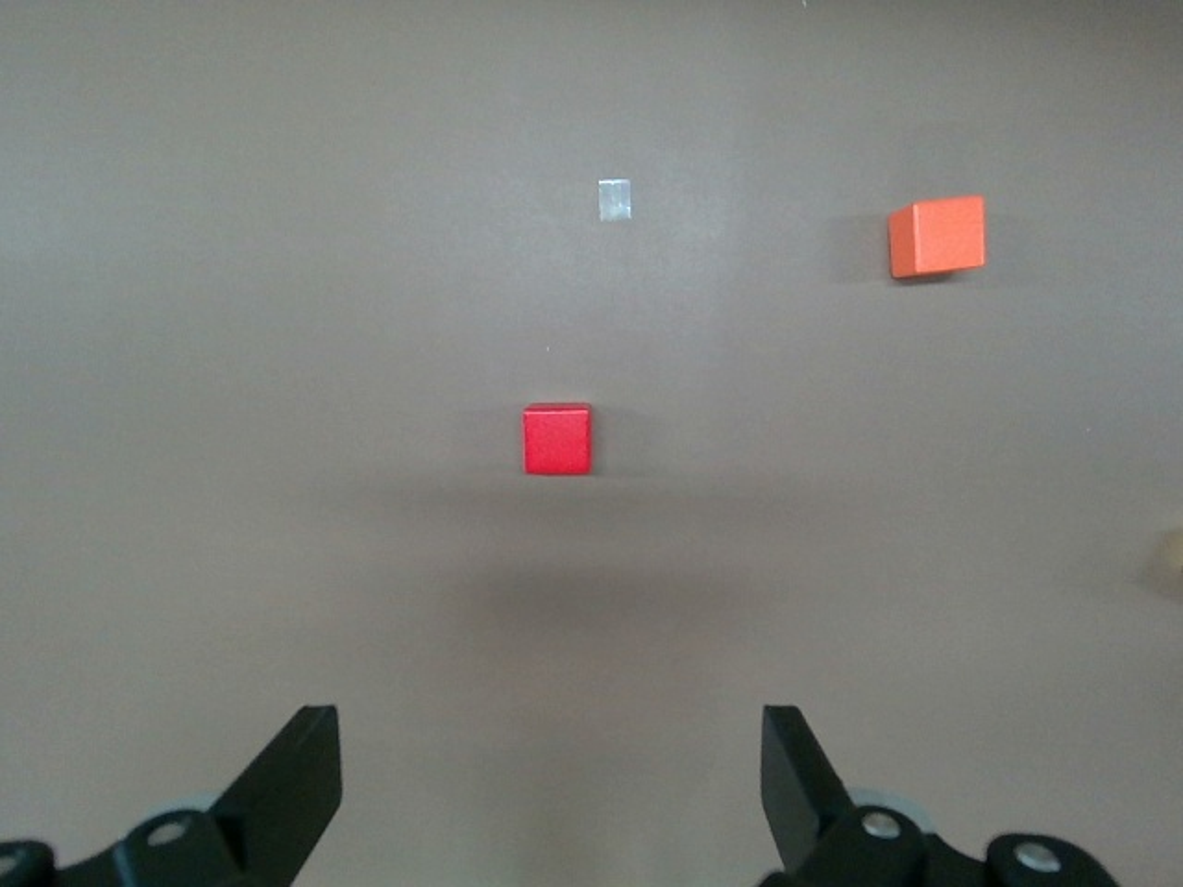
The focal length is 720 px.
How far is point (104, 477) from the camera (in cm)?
59.9
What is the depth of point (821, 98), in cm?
53.4
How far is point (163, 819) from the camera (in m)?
0.106
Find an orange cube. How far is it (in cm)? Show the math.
Pixel: (938, 239)
Edge pixels: (933, 201), (941, 274)
Size in pixels = sqrt((941 - 933)**2 + (274 - 201)**2) = 73 px
Real size ~ 5.2 cm
Distance = focal length * real size / size in pixels = 720 * 5.2 / 73 = 51.3 cm
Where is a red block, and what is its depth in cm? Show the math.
Pixel: (557, 442)
Edge pixels: (557, 405), (557, 475)
Size in pixels = 475 - 405 = 70 px
Real size ~ 5.3 cm
Distance = focal length * real size / size in pixels = 720 * 5.3 / 70 = 54.5 cm
